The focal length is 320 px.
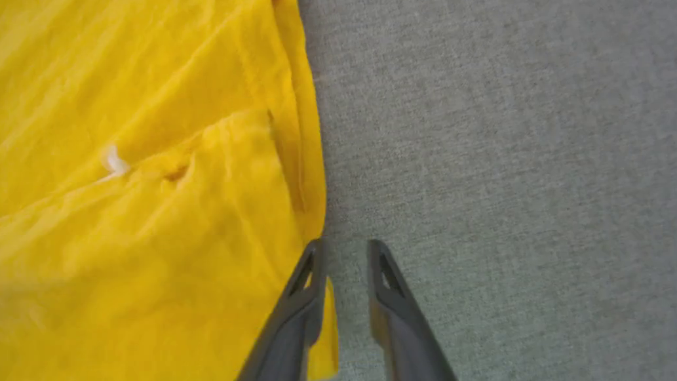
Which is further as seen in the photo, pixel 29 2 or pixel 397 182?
pixel 29 2

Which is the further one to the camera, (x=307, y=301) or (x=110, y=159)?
(x=110, y=159)

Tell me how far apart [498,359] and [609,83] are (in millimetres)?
112

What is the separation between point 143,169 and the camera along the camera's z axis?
0.109 meters

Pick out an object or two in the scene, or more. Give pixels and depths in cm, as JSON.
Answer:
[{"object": "hem", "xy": [306, 170], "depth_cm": 11.7}]

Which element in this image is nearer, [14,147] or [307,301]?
[307,301]

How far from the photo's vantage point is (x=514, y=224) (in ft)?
0.377

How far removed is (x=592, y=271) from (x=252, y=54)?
0.144 m

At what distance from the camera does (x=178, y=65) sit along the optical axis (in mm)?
124

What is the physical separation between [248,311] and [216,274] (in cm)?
1.7

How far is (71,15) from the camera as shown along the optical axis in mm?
137

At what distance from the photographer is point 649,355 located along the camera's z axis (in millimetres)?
109

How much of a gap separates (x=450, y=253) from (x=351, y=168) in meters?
0.048

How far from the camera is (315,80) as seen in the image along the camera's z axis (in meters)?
0.126

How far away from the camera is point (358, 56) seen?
126 mm

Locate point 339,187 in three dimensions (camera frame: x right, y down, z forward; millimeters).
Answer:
(0, -1, 120)

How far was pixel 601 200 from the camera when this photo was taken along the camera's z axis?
114 millimetres

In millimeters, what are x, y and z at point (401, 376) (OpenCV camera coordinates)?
(12, 35, 59)
